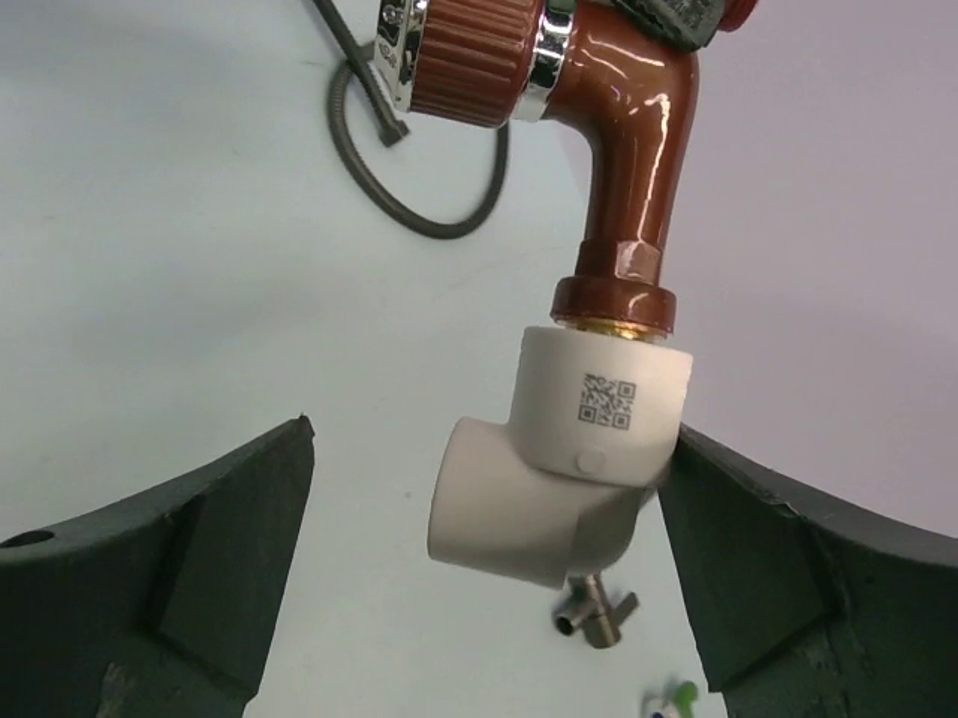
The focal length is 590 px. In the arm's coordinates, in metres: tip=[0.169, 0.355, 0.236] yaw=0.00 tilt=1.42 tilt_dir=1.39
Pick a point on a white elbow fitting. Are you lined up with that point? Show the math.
White elbow fitting: at (541, 494)
Going straight down, the gripper lands at: (480, 429)
Gap right in the image ≈ -0.010 m (as if seen from straight overhead; perspective puts the point's pixel right of the landing spot)
Gap up in the image ≈ -0.023 m
Image right, in the arm's axes = (cos(yaw), sin(yaw)) = (cos(0.00), sin(0.00)) = (1.000, 0.000)
Image up, in the arm's axes = (-sin(yaw), cos(yaw)) = (0.000, 1.000)
Move = gap right × image right + gap up × image up = -0.010 × (1.000, 0.000) + (-0.023) × (0.000, 1.000) = (-0.010, -0.023) m
New position = tip + move = (0.169, 0.355) + (-0.010, -0.023) = (0.159, 0.332) m
Length of the move = √((-0.010)² + (-0.023)²) = 0.025 m
Lined up (within 0.02 m)? 0.025 ≥ 0.02, so no
